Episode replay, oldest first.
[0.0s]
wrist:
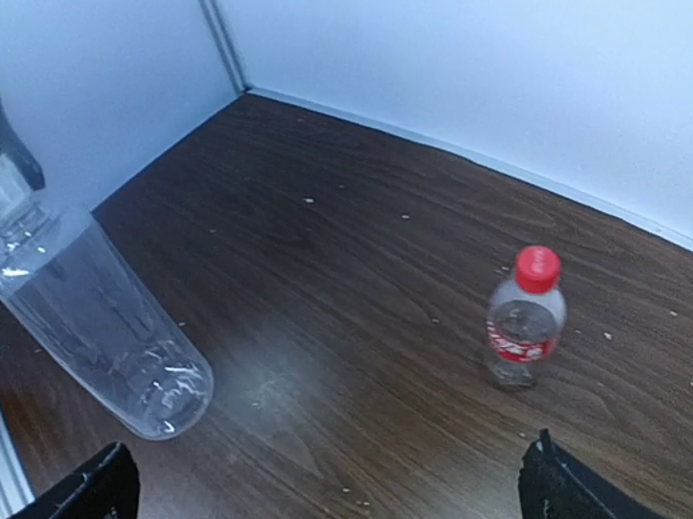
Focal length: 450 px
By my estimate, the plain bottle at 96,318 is 20 cm from the camera.
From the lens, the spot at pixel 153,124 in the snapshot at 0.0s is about 80 cm away.
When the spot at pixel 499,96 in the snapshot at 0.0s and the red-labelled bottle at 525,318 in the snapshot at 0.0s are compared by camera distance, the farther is the spot at pixel 499,96 in the snapshot at 0.0s.
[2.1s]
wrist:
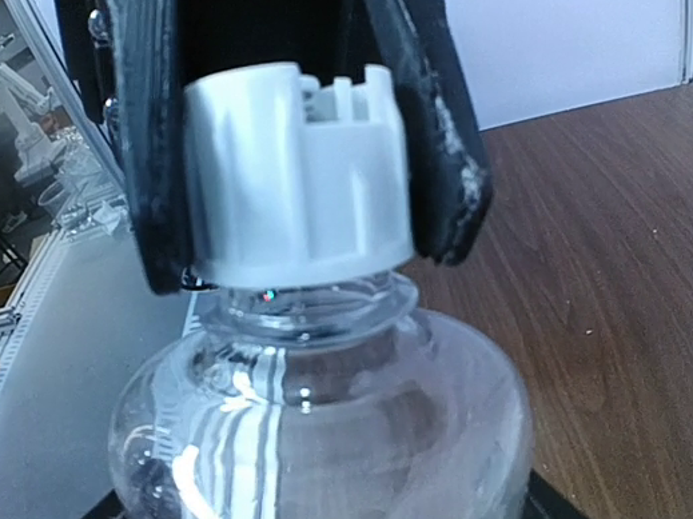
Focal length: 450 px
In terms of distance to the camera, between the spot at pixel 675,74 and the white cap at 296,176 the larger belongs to the spot at pixel 675,74.
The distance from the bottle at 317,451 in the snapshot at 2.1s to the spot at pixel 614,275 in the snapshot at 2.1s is 43 cm.
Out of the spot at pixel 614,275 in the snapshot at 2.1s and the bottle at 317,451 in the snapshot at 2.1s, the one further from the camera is the spot at pixel 614,275 in the snapshot at 2.1s.
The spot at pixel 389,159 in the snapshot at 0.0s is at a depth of 64 cm.
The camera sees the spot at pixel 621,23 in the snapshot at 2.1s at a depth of 56 cm.
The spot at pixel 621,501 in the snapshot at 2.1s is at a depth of 25 cm.
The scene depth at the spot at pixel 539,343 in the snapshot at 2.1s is 37 cm.
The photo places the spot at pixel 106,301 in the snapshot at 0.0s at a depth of 21 cm.
